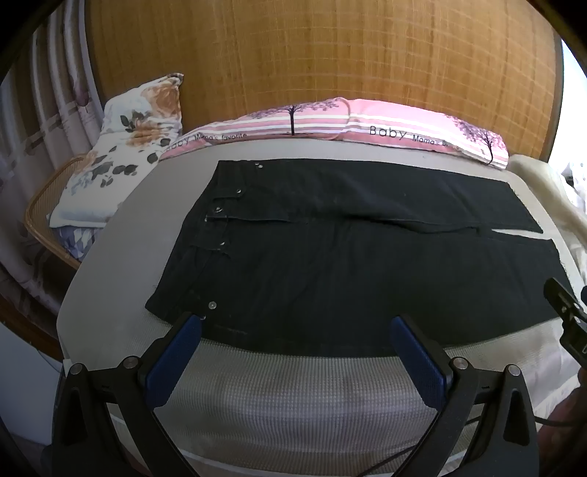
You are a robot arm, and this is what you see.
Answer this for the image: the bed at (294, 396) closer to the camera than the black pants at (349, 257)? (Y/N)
Y
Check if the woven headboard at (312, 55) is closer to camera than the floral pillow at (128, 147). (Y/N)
Y
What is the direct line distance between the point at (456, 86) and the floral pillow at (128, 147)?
1089 mm
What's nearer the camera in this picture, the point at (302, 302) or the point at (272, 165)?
the point at (302, 302)
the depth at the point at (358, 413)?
160 mm
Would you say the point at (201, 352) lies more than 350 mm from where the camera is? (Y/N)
N
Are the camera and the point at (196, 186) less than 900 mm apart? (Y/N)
Y
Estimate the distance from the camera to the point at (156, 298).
243 mm
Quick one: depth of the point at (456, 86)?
430 mm
